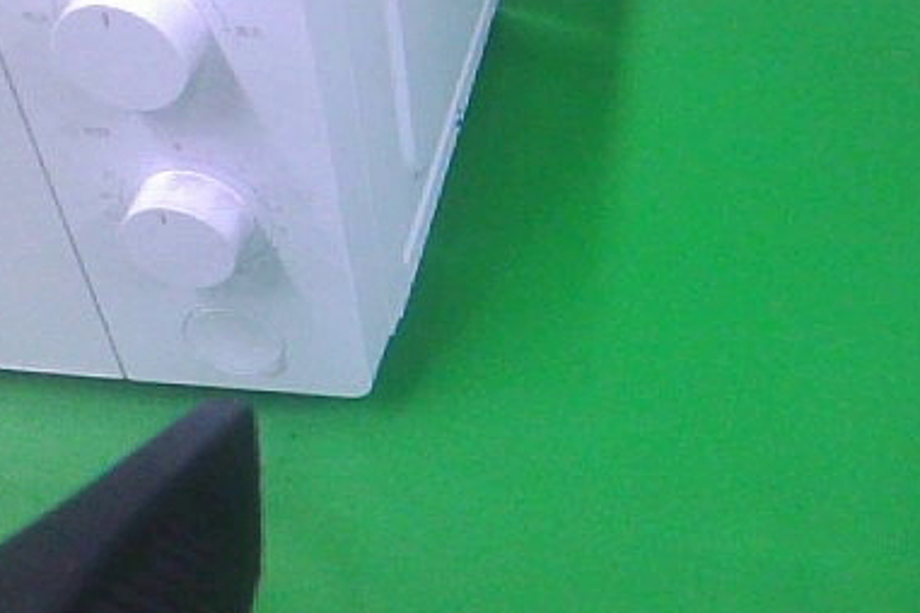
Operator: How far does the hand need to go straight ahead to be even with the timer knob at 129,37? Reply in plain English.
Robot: Along where the gripper points, the separation between its tips and the timer knob at 129,37 is 0.21 m.
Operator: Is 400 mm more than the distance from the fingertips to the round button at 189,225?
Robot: yes
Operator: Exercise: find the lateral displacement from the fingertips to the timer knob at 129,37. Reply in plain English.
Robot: Centering the tool tip on the timer knob at 129,37 calls for a sideways translation of 0.12 m to the left.
